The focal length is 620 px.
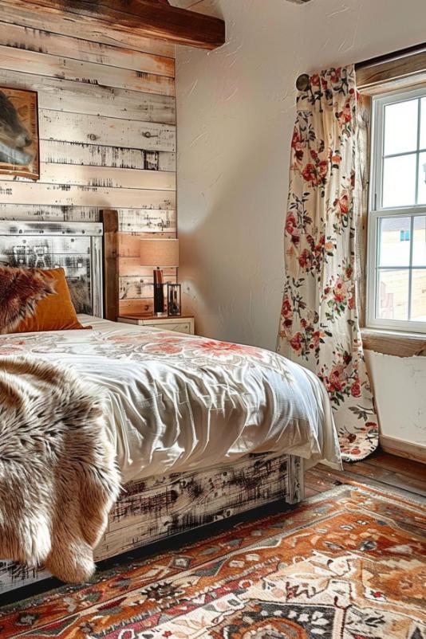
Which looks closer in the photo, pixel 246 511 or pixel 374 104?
pixel 246 511

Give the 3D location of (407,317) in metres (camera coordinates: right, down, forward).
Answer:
(1.11, -0.01, 3.53)

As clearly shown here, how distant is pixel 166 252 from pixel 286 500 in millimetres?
2337

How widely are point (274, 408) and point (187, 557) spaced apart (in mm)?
652

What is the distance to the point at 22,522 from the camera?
1.74 meters

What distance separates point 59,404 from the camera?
192 centimetres

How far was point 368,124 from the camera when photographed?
11.8 feet

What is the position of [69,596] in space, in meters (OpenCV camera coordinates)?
(-0.47, 0.90, 2.01)

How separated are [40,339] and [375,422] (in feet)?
6.29

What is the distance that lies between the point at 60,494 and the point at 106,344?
1.08 metres

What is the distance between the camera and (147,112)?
4.76 m

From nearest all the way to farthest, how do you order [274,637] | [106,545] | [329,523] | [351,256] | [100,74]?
[274,637]
[106,545]
[329,523]
[351,256]
[100,74]

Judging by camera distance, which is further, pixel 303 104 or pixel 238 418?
pixel 303 104

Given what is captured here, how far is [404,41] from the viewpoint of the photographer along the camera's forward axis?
10.6 ft

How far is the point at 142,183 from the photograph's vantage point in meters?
4.78

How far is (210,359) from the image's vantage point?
2.52 m

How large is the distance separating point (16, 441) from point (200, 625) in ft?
2.53

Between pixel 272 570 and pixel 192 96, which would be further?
pixel 192 96

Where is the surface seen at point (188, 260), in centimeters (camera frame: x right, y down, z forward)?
(-19, -47, 493)

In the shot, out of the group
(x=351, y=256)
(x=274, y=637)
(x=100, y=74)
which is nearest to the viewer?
(x=274, y=637)

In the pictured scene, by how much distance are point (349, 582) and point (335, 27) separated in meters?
3.01

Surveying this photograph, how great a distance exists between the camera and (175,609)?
193cm

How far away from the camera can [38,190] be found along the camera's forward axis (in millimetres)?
4277
